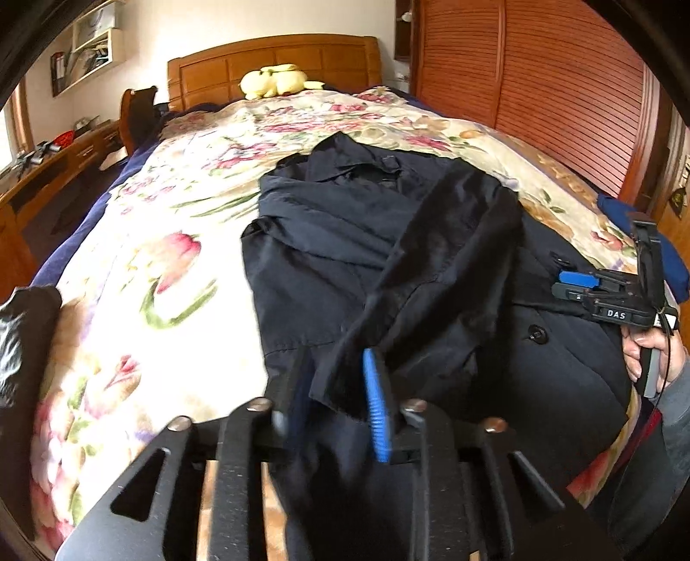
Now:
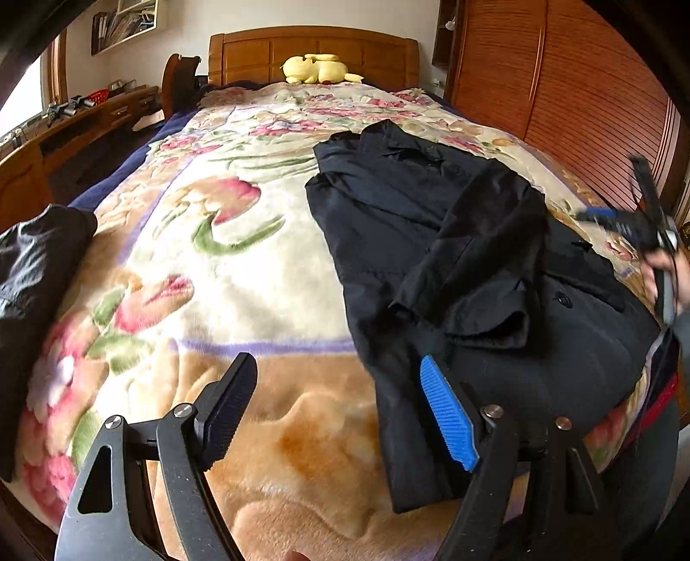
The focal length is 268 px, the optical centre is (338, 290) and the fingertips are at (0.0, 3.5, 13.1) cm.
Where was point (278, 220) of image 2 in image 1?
[213, 285]
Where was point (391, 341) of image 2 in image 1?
[304, 444]
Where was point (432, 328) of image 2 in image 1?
[350, 421]
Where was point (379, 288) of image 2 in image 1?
[298, 372]
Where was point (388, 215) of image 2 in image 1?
[325, 261]
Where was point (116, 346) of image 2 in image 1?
[87, 431]
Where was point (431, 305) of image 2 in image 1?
[348, 391]
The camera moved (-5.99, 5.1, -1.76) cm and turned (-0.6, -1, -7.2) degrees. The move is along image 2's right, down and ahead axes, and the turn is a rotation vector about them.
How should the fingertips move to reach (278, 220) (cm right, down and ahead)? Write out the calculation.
In image 1: (213, 285)
Lens distortion: too large to triangulate
Estimated depth ≈ 28.2 cm
Right of the camera ≈ -6.6 cm
Down from the camera ≈ -7.7 cm
Offset = (right, down, depth) - fingertips = (-6.6, -7.7, 28.2) - (0.0, 3.5, 13.1) = (-6.6, -11.2, 15.1) cm
Between the fingers? no
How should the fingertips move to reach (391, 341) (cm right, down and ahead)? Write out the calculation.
In image 1: (304, 444)
Lens distortion: too large to triangulate
Estimated depth ≈ 15.6 cm
Right of the camera ≈ 3.2 cm
Down from the camera ≈ 3.1 cm
Offset = (right, down, depth) - fingertips = (3.2, 3.1, 15.6) - (0.0, 3.5, 13.1) = (3.2, -0.4, 2.5) cm
Between the fingers? no
